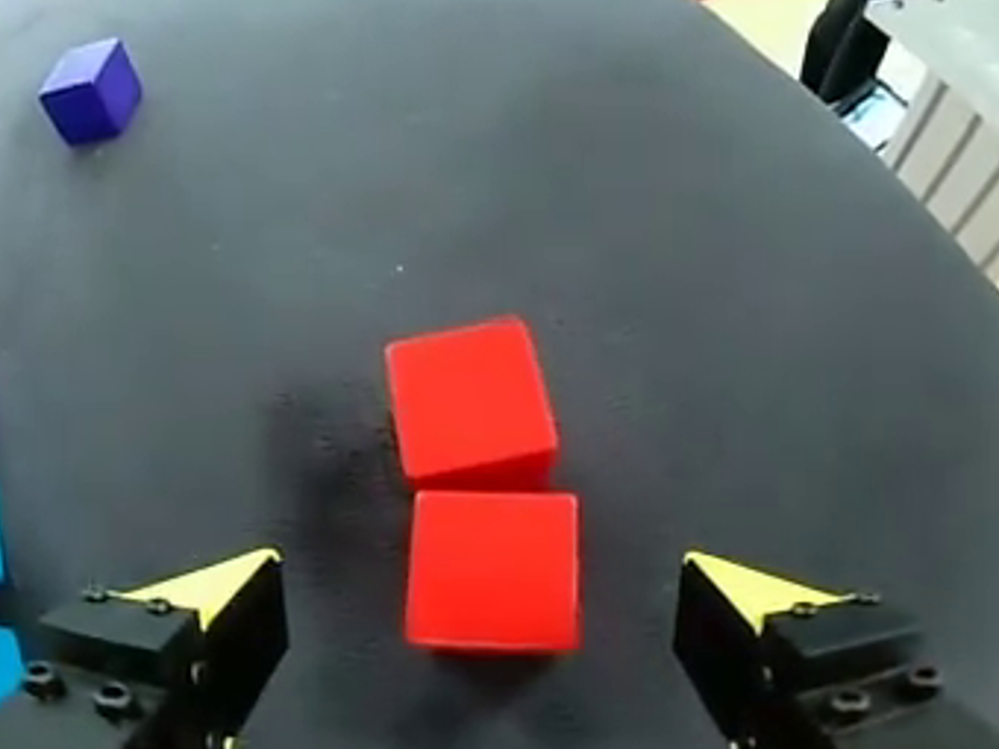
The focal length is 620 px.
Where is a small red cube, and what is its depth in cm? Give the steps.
Position in the image: (492, 553)
Edge pixels: (410, 570), (578, 575)
Size in pixels = √((578 - 410)² + (575 - 570)²) = 168 px
Real size ≈ 3.1 cm
Distance = focal length · real size / size in pixels = 620 · 3.1 / 168 = 11.4 cm
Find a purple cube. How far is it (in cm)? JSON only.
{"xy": [92, 86], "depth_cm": 19.2}
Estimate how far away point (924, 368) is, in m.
0.158
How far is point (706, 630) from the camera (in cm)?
9.6
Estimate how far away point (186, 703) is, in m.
0.069
